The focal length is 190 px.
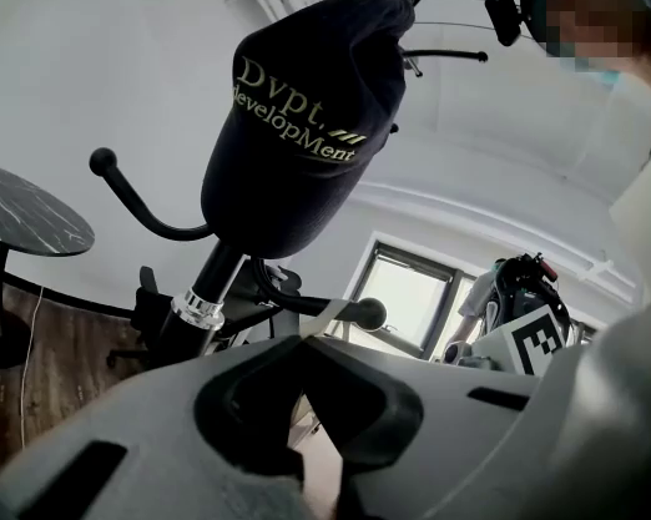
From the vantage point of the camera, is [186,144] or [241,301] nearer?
[241,301]

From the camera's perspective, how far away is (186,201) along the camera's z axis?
3.792ft

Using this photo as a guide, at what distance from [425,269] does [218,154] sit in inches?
80.89

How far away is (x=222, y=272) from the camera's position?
0.152 m

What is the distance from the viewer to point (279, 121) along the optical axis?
0.269ft

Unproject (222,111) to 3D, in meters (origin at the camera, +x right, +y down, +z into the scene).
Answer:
(-0.778, -1.165, 1.080)

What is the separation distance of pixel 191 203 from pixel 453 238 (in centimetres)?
232.7

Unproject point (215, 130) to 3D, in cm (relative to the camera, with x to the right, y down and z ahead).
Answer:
(-83.2, -100.4, 110.5)

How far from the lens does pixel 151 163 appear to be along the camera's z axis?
0.820m

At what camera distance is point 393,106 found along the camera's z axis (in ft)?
0.280

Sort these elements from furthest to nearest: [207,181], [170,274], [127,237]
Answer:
[170,274]
[127,237]
[207,181]

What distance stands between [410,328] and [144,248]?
2380mm

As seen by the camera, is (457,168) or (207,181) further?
(457,168)

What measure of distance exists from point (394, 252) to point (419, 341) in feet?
3.022

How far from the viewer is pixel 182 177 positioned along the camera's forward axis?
3.458ft

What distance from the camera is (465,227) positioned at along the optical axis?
4.636ft

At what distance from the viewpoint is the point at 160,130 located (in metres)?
0.769
